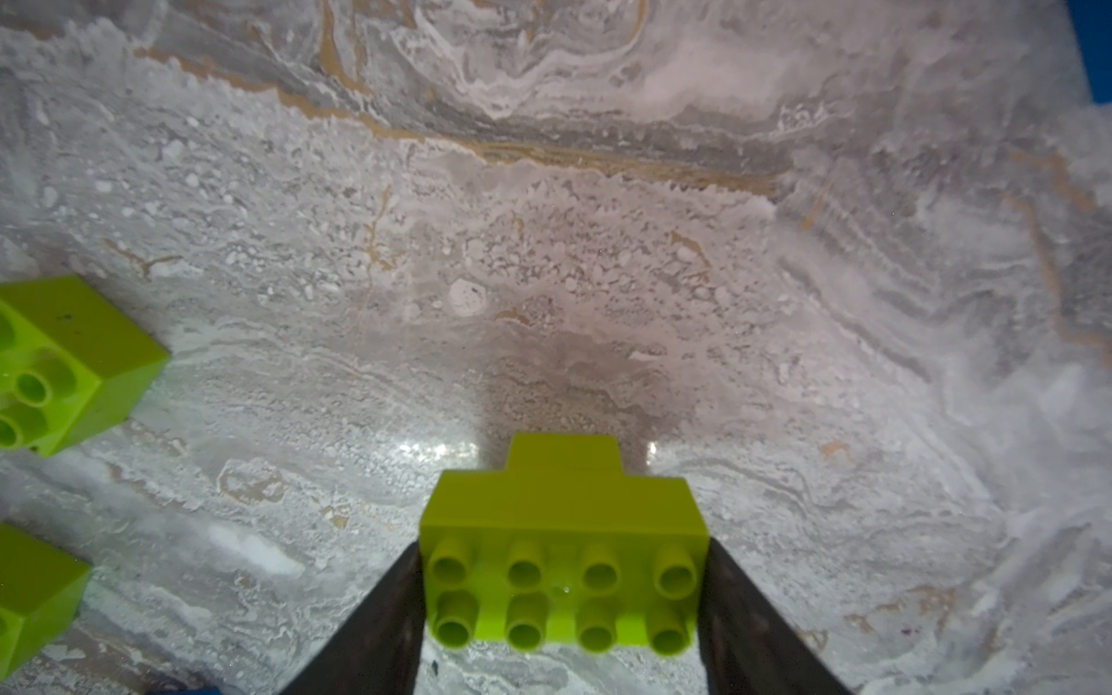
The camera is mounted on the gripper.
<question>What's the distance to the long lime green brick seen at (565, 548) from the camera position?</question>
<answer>~85 millimetres</answer>
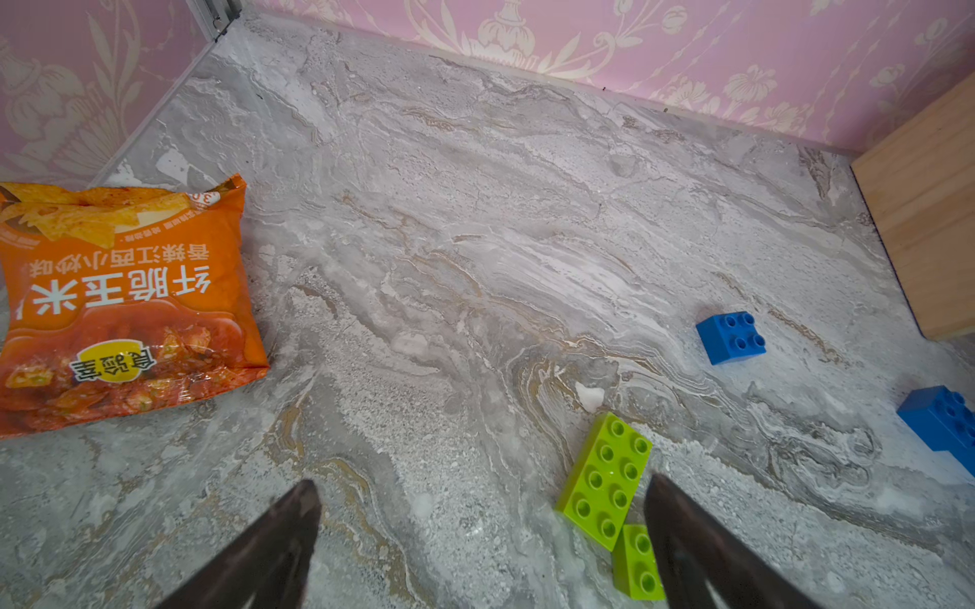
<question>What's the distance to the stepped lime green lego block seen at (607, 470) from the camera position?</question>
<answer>~204 millimetres</answer>
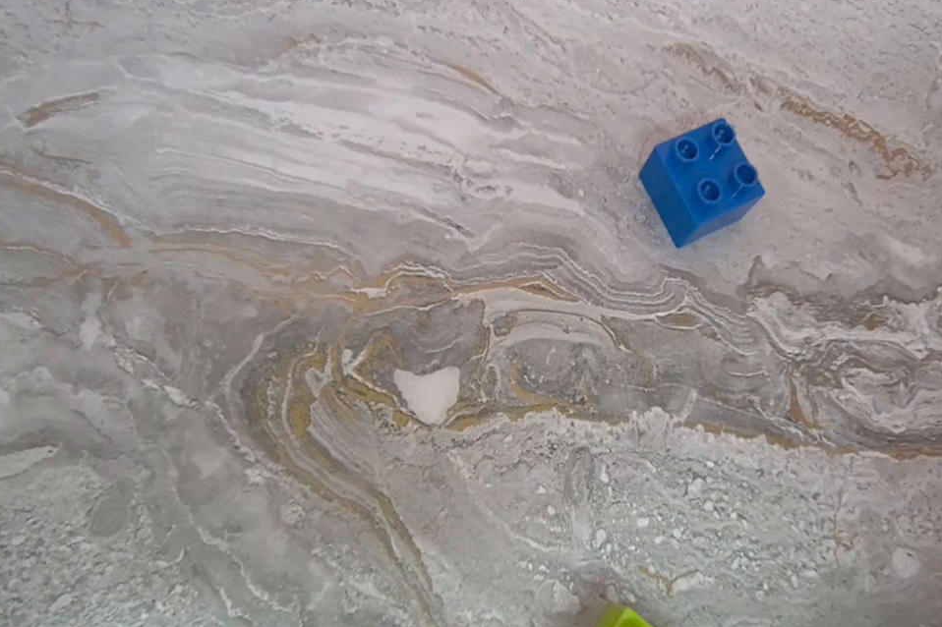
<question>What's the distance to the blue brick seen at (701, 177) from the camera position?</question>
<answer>~237 millimetres</answer>
